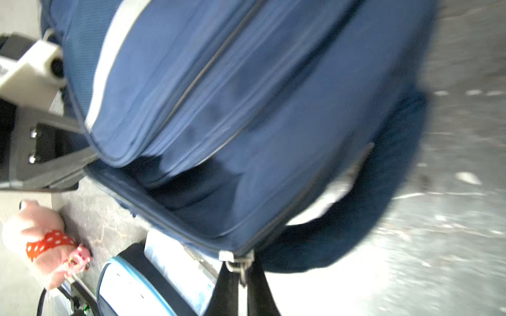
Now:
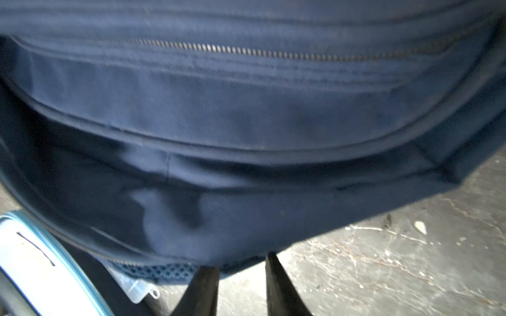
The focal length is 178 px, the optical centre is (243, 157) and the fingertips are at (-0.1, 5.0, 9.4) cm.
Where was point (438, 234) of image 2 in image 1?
[495, 180]
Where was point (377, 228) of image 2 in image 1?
[415, 194]
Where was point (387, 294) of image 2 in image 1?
[462, 267]
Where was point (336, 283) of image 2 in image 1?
[394, 266]
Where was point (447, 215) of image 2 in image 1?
[494, 156]
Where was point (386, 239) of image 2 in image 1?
[432, 202]
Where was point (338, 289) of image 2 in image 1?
[399, 272]
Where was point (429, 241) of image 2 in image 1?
[487, 191]
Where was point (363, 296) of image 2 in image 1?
[433, 275]
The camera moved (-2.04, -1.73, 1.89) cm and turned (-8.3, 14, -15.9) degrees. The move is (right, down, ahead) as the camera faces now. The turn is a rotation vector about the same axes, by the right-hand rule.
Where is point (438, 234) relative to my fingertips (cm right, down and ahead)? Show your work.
Match in image 1: (495, 180)
Lens distortion: small
Corrected for the turn = (495, 180) rotated by (8.3, -14, 15.9) degrees = (385, 198)
Disparity in x = 385 - 438 = -53 px
Pixels from centre = 385 - 243 = 142 px
Depth = (focal length * move right - pixels from centre * move ahead) / disparity = (178 * (-2.04) - 142 * 1.89) / (-53) = (-363.12 - 268.38) / (-53) = -631.5 / (-53) = 11.9 cm
Right of the camera ~ 13.1 cm
Down from the camera ~ 4.8 cm
From the fingertips = (right, down, depth) - fingertips = (13.1, 4.8, 11.9) - (-0.1, 5.0, 9.4) = (13.2, -0.2, 2.5) cm
Between the fingers? no
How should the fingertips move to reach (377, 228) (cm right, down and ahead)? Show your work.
Match in image 1: (415, 194)
Lens distortion: small
Corrected for the turn = (415, 194) rotated by (8.3, -14, 15.9) degrees = (333, 196)
Disparity in x = 333 - 377 = -44 px
Pixels from centre = 333 - 243 = 90 px
Depth = (focal length * move right - pixels from centre * move ahead) / disparity = (178 * (-2.04) - 90 * 1.89) / (-44) = (-363.12 - 170.1) / (-44) = -533.22 / (-44) = 12.1 cm
Right of the camera ~ 9.1 cm
Down from the camera ~ 4.6 cm
From the fingertips = (right, down, depth) - fingertips = (9.1, 4.6, 12.1) - (-0.1, 5.0, 9.4) = (9.2, -0.4, 2.7) cm
Between the fingers? no
